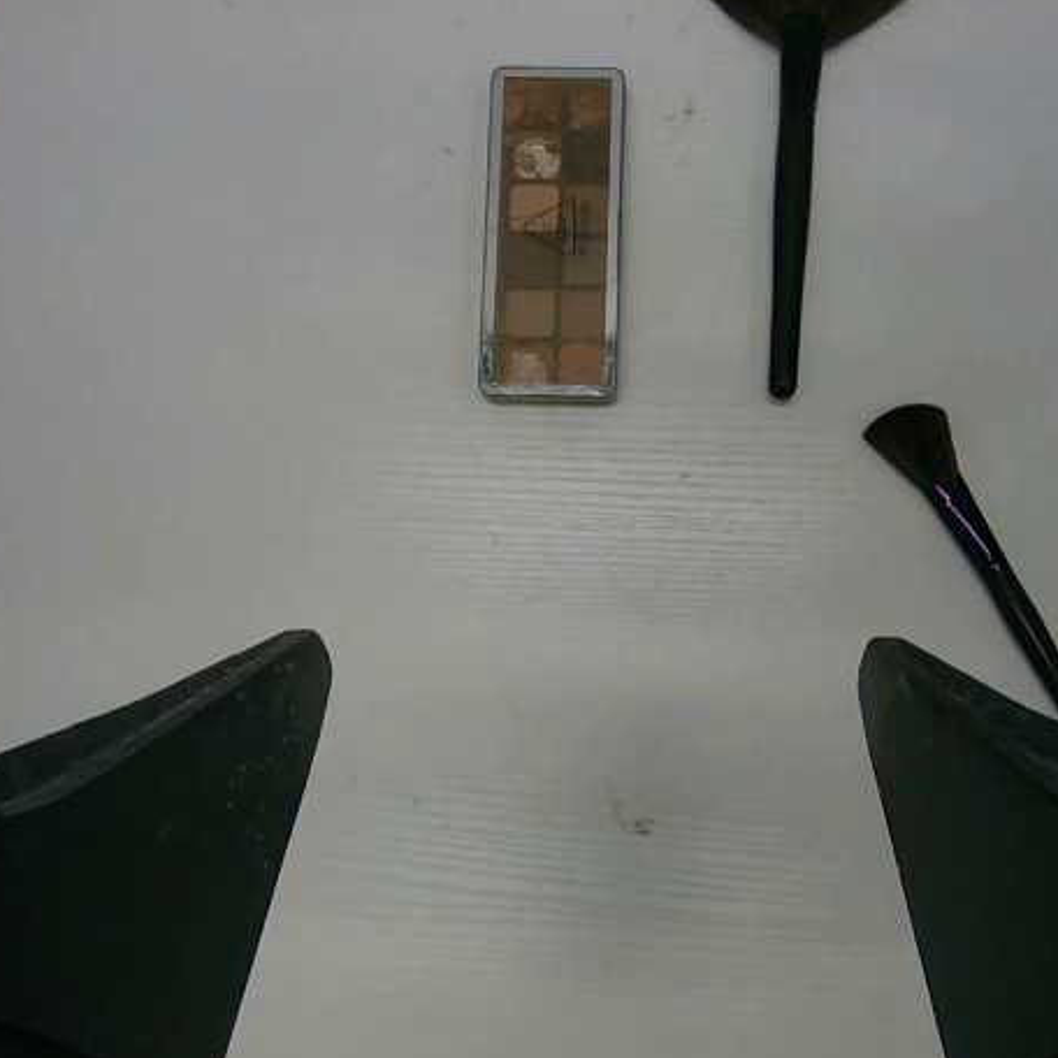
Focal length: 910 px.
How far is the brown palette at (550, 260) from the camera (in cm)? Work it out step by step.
Actual span ≈ 12.9 cm
Edges: (547, 399), (556, 69)
Span in pixels = √((556 - 547)² + (399 - 69)²) = 330 px
Depth = focal length · actual span / span in pixels = 910 · 12.9 / 330 = 35.6 cm
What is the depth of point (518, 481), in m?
0.341
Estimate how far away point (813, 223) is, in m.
0.346
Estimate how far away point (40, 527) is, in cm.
34.5
